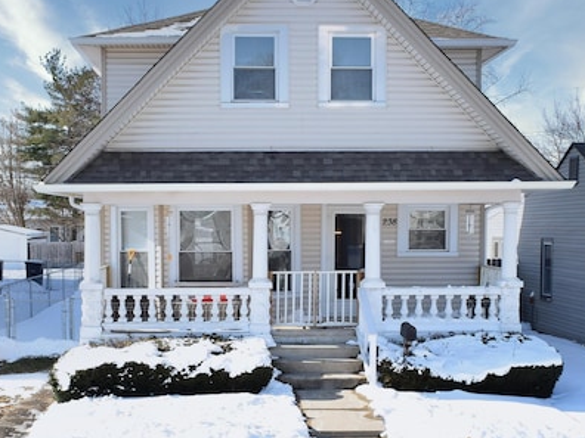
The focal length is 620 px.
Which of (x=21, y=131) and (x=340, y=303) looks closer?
(x=340, y=303)

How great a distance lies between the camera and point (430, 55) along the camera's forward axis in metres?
11.4

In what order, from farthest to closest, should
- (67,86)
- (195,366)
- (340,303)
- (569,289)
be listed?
(67,86), (569,289), (340,303), (195,366)

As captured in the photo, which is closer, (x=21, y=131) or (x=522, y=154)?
(x=522, y=154)

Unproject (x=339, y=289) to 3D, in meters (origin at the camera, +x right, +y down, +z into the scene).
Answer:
(0.95, 1.47, 12.91)

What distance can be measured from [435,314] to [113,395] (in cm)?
565

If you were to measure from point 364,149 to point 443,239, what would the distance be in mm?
2825

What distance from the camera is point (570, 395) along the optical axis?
9733 mm

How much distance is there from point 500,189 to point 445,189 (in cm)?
92

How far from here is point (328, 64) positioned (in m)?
11.6

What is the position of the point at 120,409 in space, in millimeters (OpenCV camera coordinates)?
(-2339, 2588, 8170)

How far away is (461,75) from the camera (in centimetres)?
1138

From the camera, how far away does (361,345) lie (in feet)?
34.6

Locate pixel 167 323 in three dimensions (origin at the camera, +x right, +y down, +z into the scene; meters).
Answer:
(-2.17, 1.82, 10.61)

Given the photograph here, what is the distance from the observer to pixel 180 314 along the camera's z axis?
10881mm

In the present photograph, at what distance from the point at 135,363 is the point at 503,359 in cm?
558

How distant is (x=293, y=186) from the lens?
10500mm

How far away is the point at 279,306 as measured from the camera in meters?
12.1

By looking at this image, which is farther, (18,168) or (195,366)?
(18,168)

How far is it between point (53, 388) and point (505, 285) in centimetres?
768

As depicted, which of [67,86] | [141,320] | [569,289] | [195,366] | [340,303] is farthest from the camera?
[67,86]

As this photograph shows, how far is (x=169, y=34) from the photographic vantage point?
515 inches

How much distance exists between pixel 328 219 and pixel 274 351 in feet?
10.9
